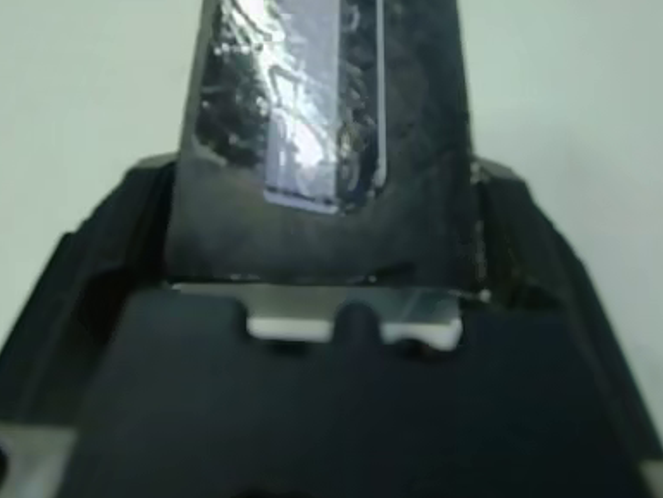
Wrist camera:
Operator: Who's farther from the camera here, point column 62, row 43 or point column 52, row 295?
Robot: point column 62, row 43
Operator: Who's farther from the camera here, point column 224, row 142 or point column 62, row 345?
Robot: point column 224, row 142
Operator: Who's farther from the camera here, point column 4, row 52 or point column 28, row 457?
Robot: point column 4, row 52
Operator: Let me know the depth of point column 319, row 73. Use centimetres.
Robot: 9.5 centimetres
